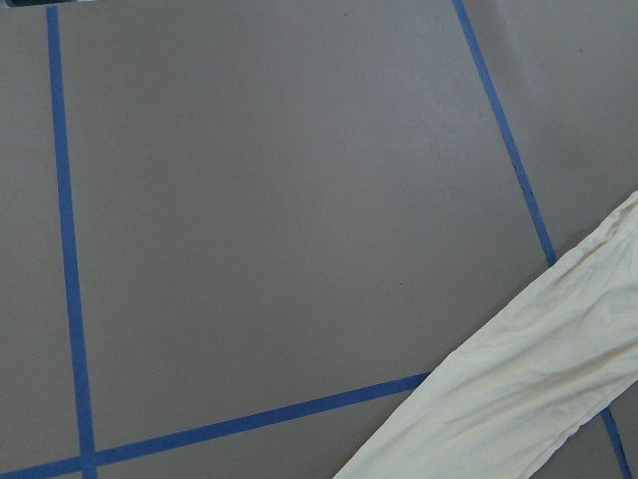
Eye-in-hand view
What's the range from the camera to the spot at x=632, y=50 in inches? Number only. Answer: 20.2
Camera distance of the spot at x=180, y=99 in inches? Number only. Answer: 16.7
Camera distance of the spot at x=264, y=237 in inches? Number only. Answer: 15.6
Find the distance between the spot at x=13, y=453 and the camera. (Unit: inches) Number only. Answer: 12.9
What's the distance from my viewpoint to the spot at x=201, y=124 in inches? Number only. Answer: 16.5
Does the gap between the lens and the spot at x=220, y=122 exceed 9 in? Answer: Yes
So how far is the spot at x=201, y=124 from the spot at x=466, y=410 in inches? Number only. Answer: 12.8
